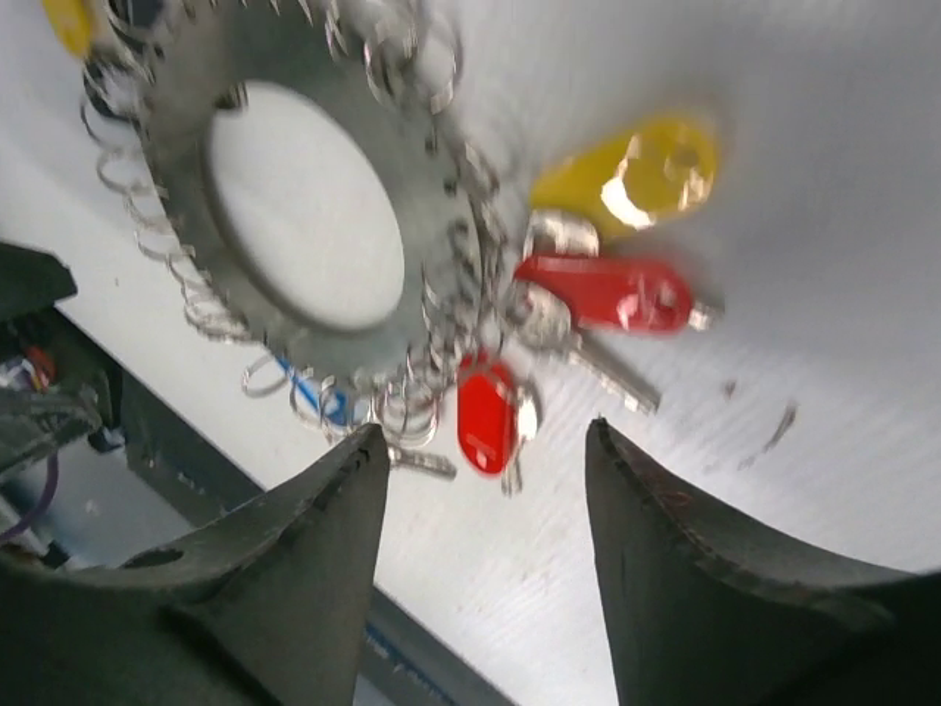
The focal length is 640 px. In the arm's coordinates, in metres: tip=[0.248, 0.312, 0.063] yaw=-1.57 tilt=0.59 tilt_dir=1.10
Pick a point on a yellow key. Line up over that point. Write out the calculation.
Yellow key: pixel (630, 184)
Where the gripper would land: (563, 334)
Gap right in the picture ≈ 0.014 m
Gap up in the picture ≈ 0.047 m
Picture right, in the arm's axes = (cos(yaw), sin(yaw)) = (cos(-1.57), sin(-1.57)) = (0.001, -1.000)
Picture up, in the arm's axes = (-sin(yaw), cos(yaw)) = (1.000, 0.001)
Move = gap right × picture right + gap up × picture up = 0.014 × (0.001, -1.000) + 0.047 × (1.000, 0.001) = (0.047, -0.014) m
Goal = tip + move = (0.248, 0.312) + (0.047, -0.014) = (0.295, 0.298) m
Length of the move = √(0.047² + (-0.014)²) = 0.049 m
Lined up before moving (within 0.02 m)? 0.049 ≥ 0.02, so no
